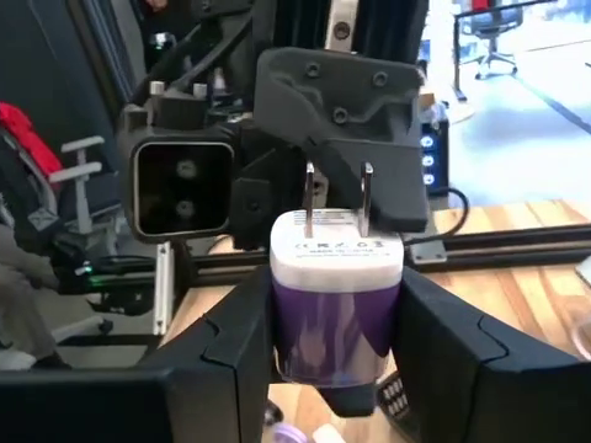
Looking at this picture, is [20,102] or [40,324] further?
[20,102]

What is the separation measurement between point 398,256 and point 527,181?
2658 millimetres

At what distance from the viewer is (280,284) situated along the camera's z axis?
0.303ft

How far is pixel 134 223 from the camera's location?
165mm

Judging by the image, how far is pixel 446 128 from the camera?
218.1cm

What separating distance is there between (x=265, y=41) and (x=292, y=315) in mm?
102

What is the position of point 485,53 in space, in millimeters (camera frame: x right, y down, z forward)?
(1847, -1629, 3831)

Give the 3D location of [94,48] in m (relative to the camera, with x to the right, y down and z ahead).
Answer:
(-0.267, -0.230, 0.530)

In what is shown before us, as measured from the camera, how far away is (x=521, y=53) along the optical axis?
3.802 m

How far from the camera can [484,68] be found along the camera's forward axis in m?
3.913

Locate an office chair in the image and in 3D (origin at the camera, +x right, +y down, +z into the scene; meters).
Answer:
(499,25), at (1.911, -1.837, 3.689)

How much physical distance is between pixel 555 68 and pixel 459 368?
4863 mm

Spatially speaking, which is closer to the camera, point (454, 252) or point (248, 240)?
point (248, 240)

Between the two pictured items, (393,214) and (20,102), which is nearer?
(393,214)

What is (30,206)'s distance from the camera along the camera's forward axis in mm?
654

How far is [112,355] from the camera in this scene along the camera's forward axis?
1.812 meters

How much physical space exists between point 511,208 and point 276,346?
0.743 meters

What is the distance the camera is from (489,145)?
9.363 ft
